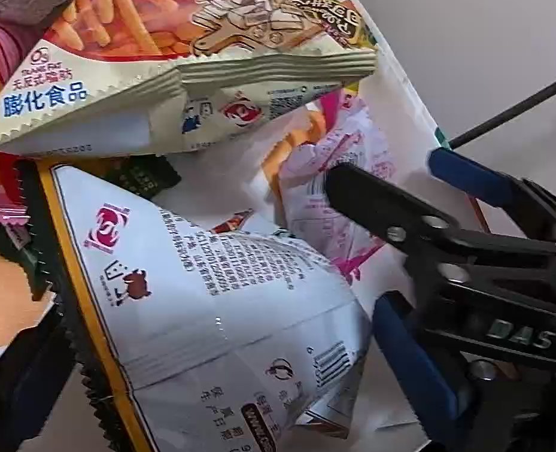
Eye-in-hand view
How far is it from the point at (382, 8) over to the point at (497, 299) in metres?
approx. 0.917 meters

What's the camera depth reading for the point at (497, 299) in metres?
approx. 0.080 meters

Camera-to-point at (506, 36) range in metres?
approx. 0.548 meters

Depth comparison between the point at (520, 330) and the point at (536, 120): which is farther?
the point at (536, 120)

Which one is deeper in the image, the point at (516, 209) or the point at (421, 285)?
the point at (516, 209)

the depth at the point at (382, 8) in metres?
approx. 0.780 meters

